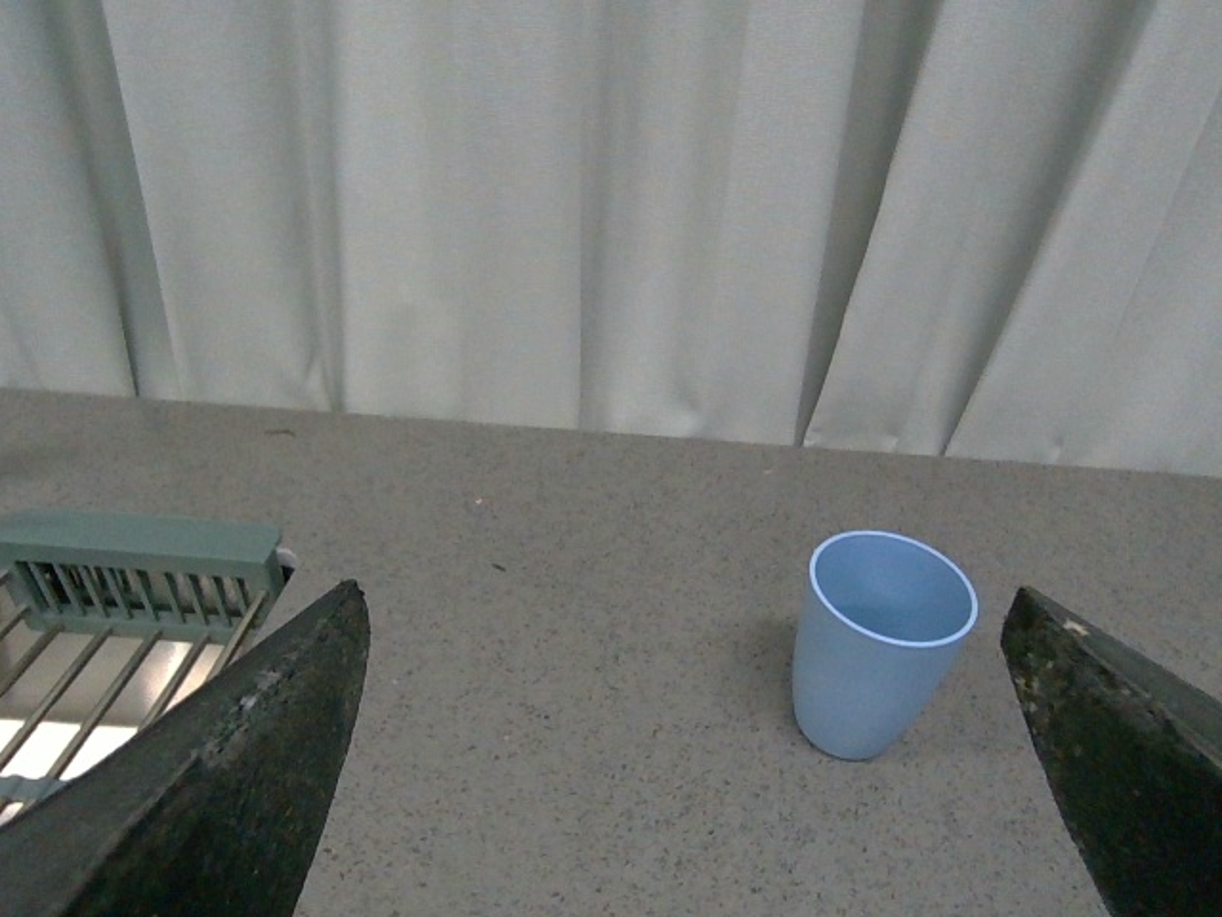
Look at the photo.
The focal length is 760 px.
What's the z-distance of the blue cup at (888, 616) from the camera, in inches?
16.3 in.
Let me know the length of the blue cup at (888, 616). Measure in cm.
11.8 cm.
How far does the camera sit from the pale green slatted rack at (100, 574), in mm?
492 mm.
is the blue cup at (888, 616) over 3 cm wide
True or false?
True.
